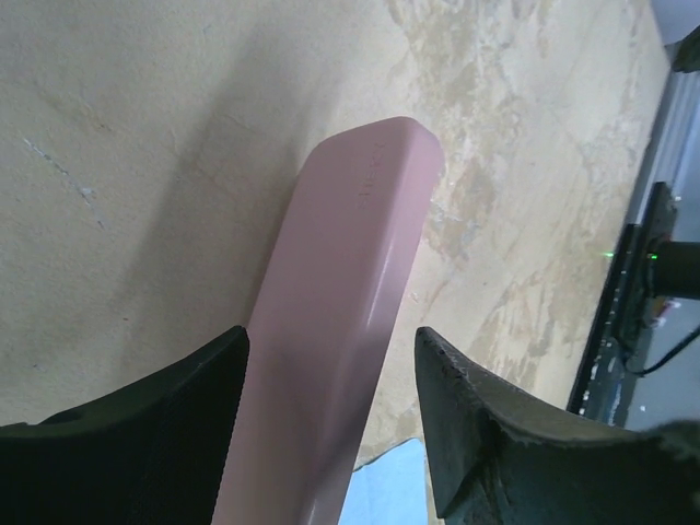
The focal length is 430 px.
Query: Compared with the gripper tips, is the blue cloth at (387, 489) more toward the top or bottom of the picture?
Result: bottom
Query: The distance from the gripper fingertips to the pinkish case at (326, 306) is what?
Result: 0.015 m
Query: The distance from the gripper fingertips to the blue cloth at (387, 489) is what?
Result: 0.160 m
